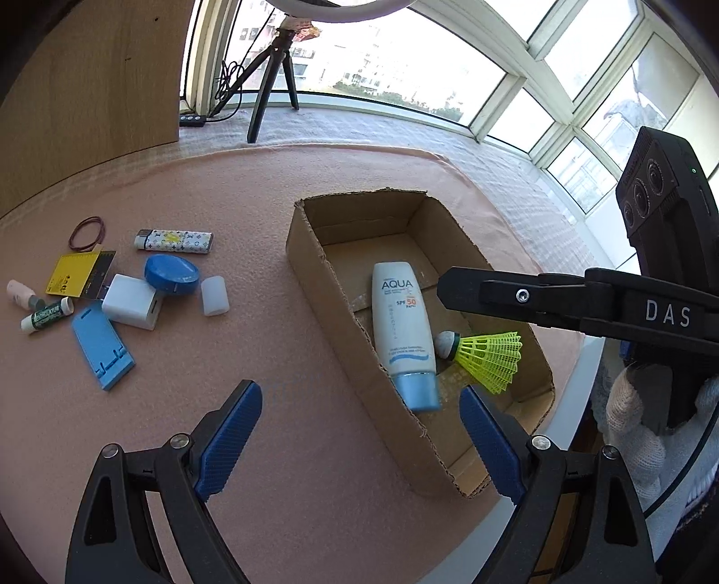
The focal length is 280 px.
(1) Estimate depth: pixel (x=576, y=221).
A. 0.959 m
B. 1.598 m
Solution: A
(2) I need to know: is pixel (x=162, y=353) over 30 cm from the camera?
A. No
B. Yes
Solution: A
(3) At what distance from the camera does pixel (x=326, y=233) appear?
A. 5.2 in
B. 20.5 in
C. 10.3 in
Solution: C
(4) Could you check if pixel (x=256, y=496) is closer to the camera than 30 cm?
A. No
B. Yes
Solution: B
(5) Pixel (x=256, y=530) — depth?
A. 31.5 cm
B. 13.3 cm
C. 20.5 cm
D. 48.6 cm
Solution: B
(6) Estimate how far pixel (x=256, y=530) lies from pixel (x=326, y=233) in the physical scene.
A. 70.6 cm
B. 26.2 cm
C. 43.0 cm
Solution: B
